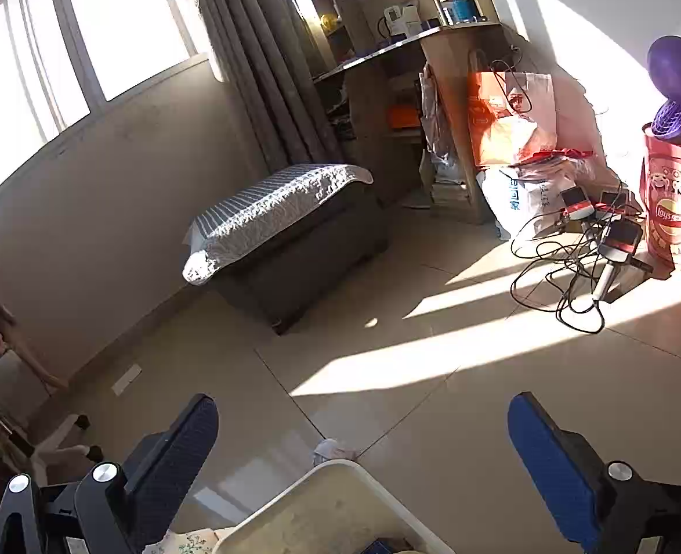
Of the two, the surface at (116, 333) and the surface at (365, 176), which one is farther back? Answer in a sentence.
Ranking the surface at (116, 333) and the surface at (365, 176) by depth, the farther comes out as the surface at (116, 333).
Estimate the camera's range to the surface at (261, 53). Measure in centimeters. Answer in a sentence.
The surface at (261, 53) appears at a camera distance of 136 cm.
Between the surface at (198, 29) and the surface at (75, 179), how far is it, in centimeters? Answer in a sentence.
The surface at (75, 179) and the surface at (198, 29) sit about 88 cm from each other.
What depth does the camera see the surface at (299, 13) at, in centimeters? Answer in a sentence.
Measured from the camera, the surface at (299, 13) is 154 cm away.
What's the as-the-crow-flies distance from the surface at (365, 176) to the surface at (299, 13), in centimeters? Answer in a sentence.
distance from the surface at (365, 176) to the surface at (299, 13) is roughly 122 cm
